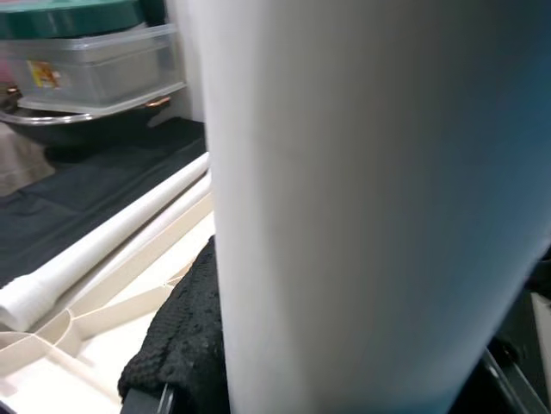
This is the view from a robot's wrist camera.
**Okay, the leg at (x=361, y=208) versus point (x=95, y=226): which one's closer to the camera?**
leg at (x=361, y=208)

